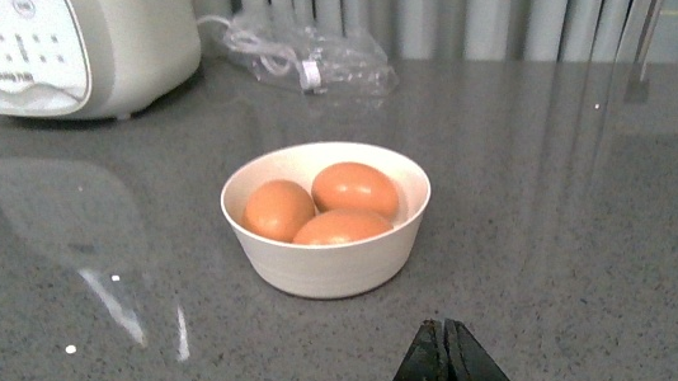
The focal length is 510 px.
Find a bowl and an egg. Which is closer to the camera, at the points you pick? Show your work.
Bowl: at (344, 269), depth ≈ 25.6 cm
Egg: at (279, 206), depth ≈ 28.5 cm
Compare the depths: 25.6 < 28.5
Closer to the camera: bowl
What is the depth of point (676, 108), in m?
0.532
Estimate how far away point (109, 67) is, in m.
0.443
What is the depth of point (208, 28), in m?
0.650
